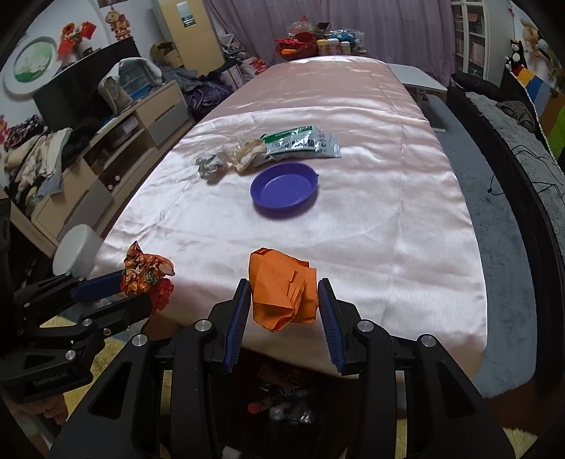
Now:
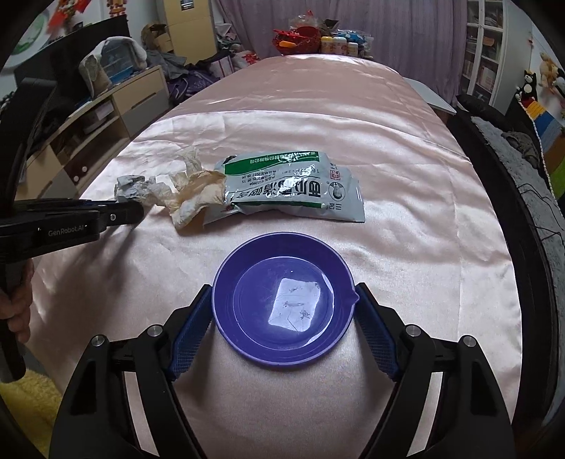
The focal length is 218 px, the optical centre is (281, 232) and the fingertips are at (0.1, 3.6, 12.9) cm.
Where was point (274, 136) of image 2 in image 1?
[287, 123]
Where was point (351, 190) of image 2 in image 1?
[331, 142]
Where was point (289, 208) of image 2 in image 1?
[299, 154]
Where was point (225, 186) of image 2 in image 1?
[264, 145]
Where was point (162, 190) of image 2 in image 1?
[230, 151]
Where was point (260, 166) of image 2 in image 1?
[281, 137]
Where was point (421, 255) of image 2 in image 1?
[374, 168]
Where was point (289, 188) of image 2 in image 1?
[297, 144]
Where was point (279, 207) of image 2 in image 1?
[293, 154]
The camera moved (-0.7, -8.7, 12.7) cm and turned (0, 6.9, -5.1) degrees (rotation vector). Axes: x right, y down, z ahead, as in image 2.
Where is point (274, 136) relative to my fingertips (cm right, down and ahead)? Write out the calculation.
Match in image 1: (287, 123)
Lens distortion: too large to triangulate
Estimated depth ~ 23.4 cm
Right of the camera ~ -0.8 cm
Down from the camera ~ -11.1 cm
From the fingertips = (right, down, depth) - fingertips = (-0.8, -11.1, 23.4) - (0.1, 3.6, 12.9) = (-0.9, -14.7, 10.5) cm
Would closing now pinch that exact spot? no
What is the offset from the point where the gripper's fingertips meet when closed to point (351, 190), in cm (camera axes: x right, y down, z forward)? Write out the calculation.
Match in image 1: (331, 142)
Lens distortion: too large to triangulate
Estimated depth ~ 15.7 cm
Right of the camera ~ 5.3 cm
Down from the camera ~ -3.2 cm
From the fingertips = (right, down, depth) - fingertips = (5.3, -3.2, 15.7) - (0.1, 3.6, 12.9) = (5.2, -6.8, 2.8) cm
Would closing now pinch that exact spot? no
